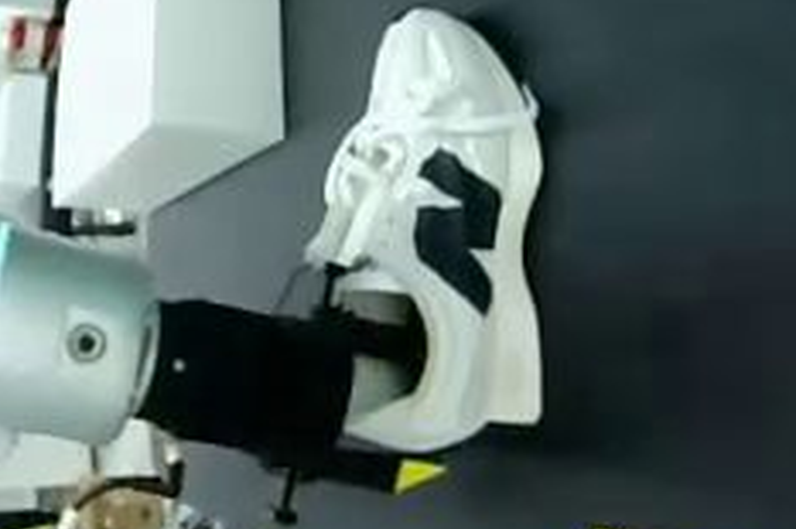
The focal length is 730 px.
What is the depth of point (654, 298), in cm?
36.8
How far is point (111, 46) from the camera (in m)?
0.731
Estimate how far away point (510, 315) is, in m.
0.431
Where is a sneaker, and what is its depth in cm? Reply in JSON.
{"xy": [435, 175], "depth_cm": 41.6}
